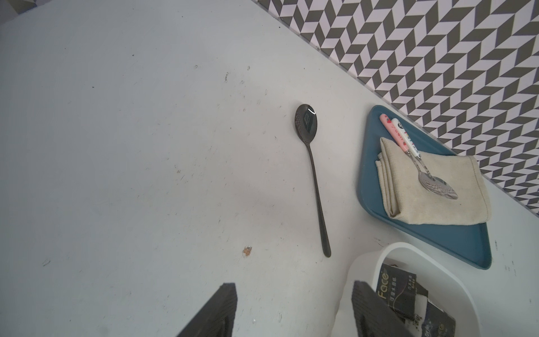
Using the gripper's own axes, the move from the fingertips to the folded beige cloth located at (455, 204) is 32.5 cm right, 11.3 cm down and 23.1 cm forward.
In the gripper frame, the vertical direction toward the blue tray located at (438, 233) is down.
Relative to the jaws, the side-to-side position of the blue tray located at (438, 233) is 27.7 cm right.
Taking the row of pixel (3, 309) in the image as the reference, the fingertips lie above it.
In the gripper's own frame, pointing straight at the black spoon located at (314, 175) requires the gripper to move down.
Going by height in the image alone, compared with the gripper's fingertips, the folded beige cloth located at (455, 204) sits higher.
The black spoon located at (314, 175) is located 19.9 cm from the end effector's fingertips.
